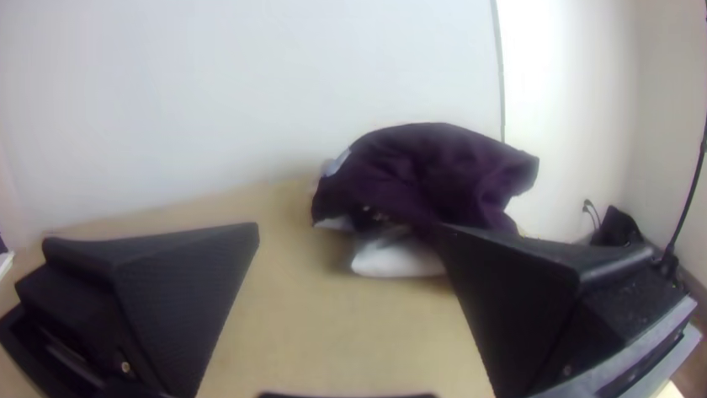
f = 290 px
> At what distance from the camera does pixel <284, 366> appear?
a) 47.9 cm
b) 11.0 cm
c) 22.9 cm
c)
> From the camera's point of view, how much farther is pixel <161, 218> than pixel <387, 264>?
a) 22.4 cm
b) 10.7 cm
a)
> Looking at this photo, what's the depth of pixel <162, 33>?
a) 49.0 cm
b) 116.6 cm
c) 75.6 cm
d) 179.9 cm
a)
